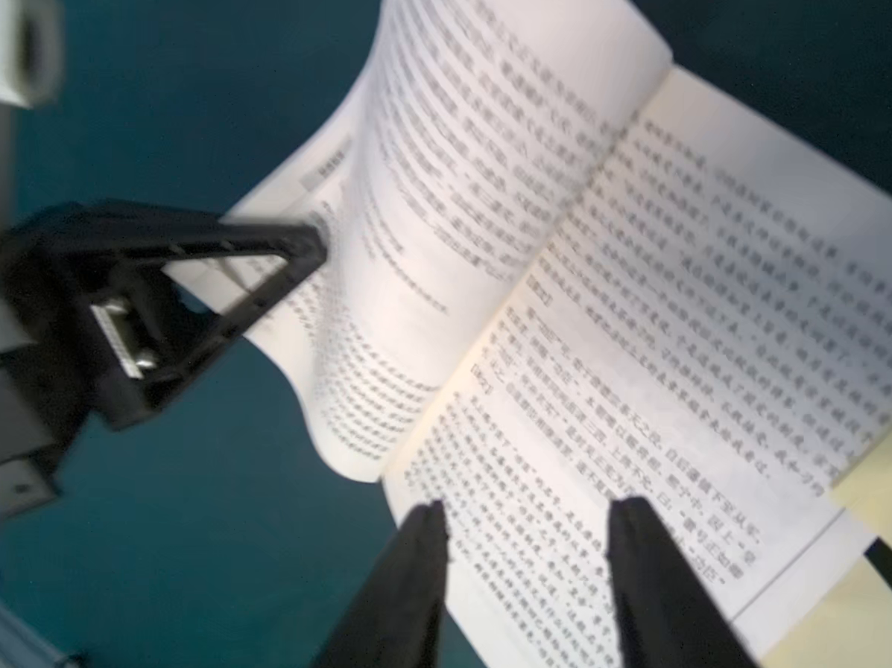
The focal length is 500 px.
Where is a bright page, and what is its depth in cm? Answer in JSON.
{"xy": [738, 309], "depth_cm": 15.2}
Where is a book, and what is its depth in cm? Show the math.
Position in the image: (618, 300)
Opposite edges: (321, 128), (857, 559)
Span in the image = √((857 − 321)² + (559 − 128)²) = 688 px
Actual span ≈ 23.6 cm
Depth = focal length × actual span ÷ span in the image = 500 × 23.6 ÷ 688 = 17.2 cm
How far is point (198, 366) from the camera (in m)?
0.181
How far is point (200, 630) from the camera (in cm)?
30.3
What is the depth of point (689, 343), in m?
0.159
